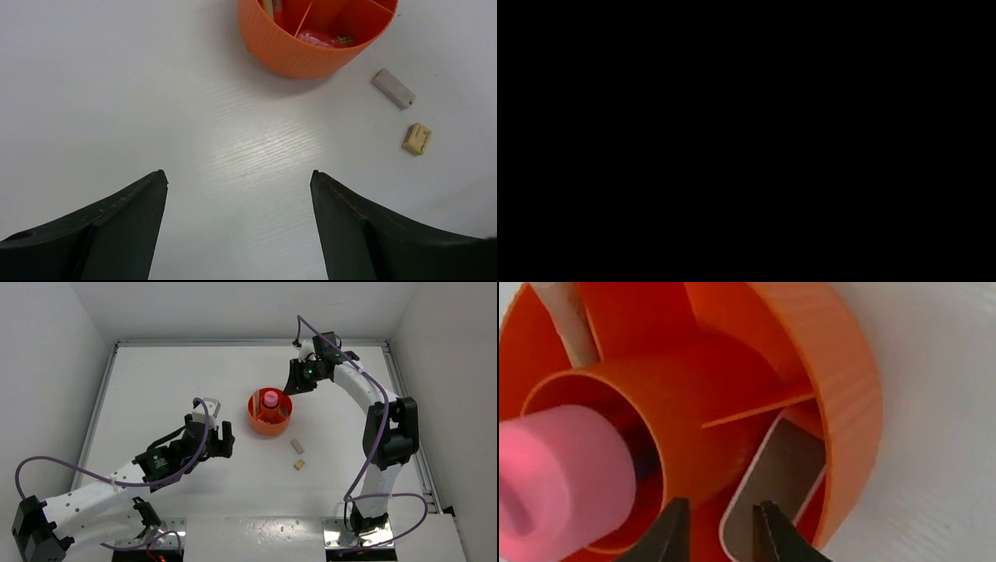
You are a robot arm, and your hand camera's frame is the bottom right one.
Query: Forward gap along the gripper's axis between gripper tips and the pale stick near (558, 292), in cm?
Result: 7.2 cm along the approach axis.
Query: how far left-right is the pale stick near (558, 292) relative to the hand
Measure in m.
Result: Looks like 0.053 m left.
